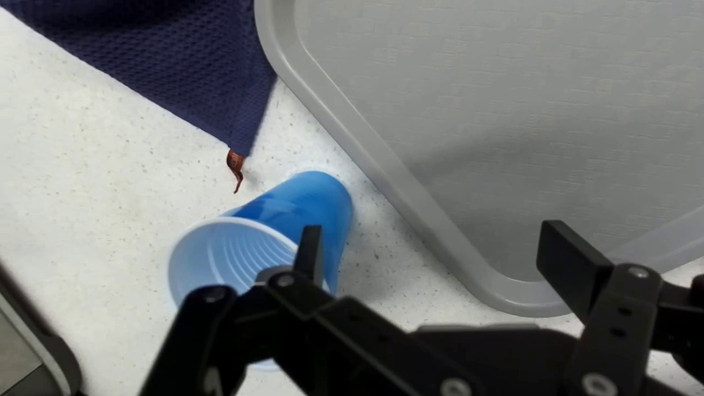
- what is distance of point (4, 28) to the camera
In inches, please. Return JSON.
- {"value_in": 12.0}
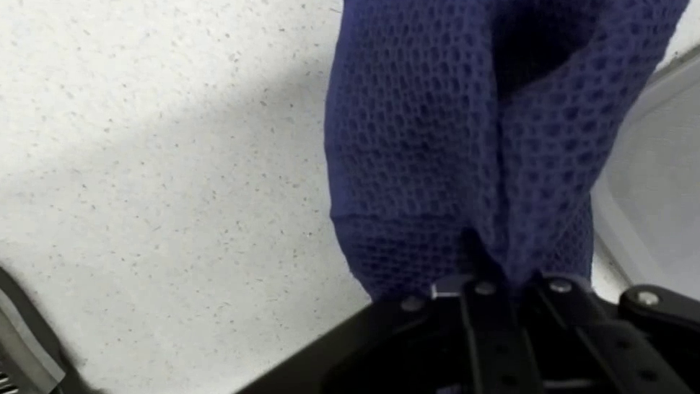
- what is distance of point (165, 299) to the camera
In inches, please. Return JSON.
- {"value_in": 15.2}
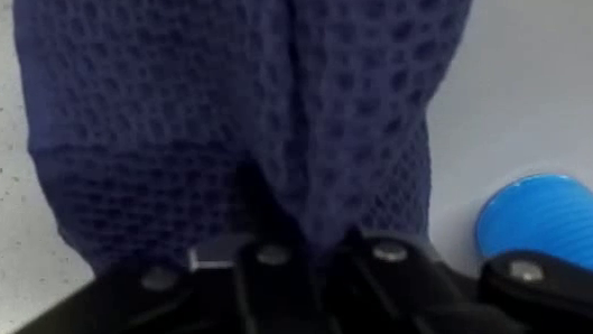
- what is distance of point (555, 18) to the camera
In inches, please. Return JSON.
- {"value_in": 14.9}
